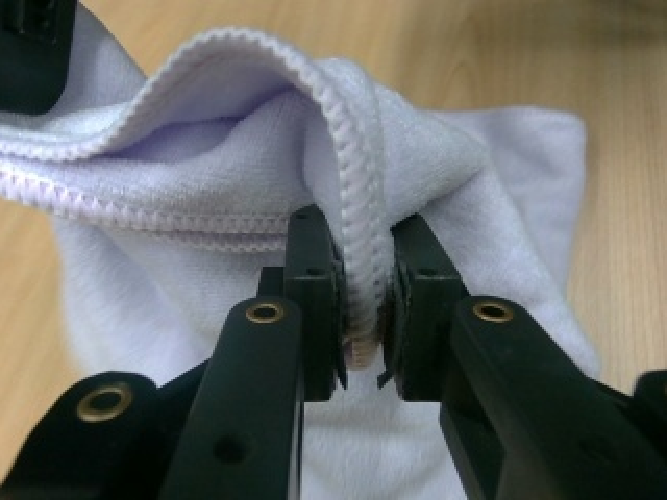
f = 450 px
What depth would a depth sensor at the camera report for the surface at x=536, y=438 in centimetres? A rough figure will do. Tell me briefly.
The camera sees the surface at x=536, y=438 at a depth of 5 cm.
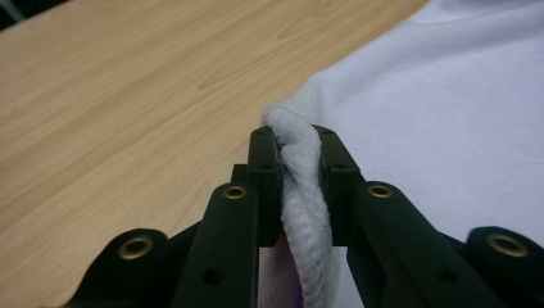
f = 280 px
What depth would a depth sensor at the camera report for the surface at x=393, y=107 in centimetres? A rough figure will do. Tell me briefly.
The camera sees the surface at x=393, y=107 at a depth of 18 cm.
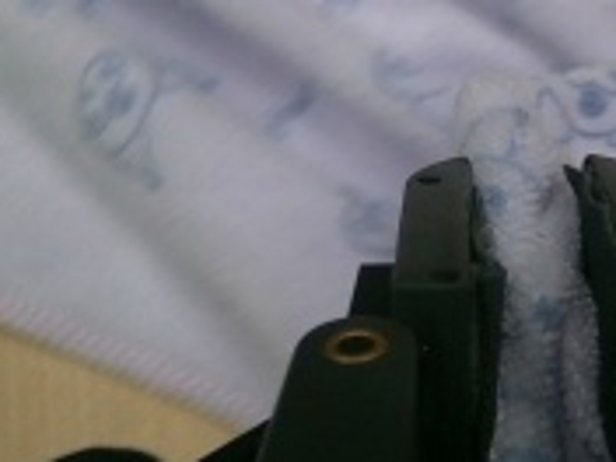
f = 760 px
What depth would a depth sensor at the camera report for the surface at x=404, y=106 in centimetres? A rough figure will do. Tell me briefly.
The camera sees the surface at x=404, y=106 at a depth of 15 cm.
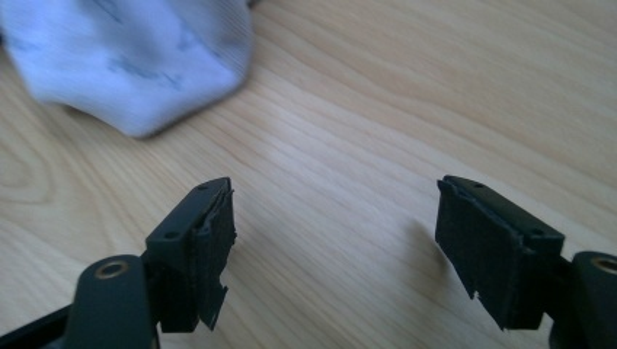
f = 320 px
What depth would a depth sensor at the camera report for the surface at x=163, y=127 in centimetres? A rough figure will do. Tell me briefly.
The camera sees the surface at x=163, y=127 at a depth of 14 cm.
